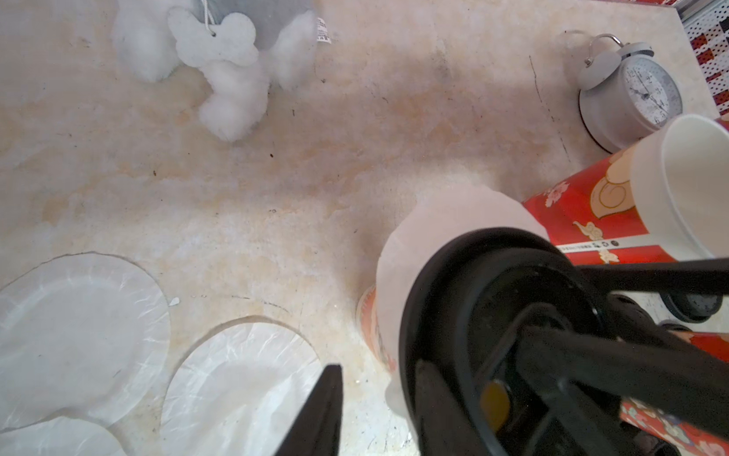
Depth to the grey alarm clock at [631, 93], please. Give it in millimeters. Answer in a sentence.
Relative to the camera, the grey alarm clock at [631, 93] sits at a depth of 340 mm.
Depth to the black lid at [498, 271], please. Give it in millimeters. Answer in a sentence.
Relative to the camera, the black lid at [498, 271] sits at a depth of 99 mm.
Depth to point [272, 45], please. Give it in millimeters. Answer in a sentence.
Relative to the camera, point [272, 45] sits at a depth of 244 mm.
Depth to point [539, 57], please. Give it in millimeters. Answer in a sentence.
Relative to the camera, point [539, 57] sits at a depth of 384 mm.
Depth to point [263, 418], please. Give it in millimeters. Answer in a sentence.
Relative to the camera, point [263, 418] sits at a depth of 245 mm.
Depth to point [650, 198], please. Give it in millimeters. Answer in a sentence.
Relative to the camera, point [650, 198] sits at a depth of 162 mm.
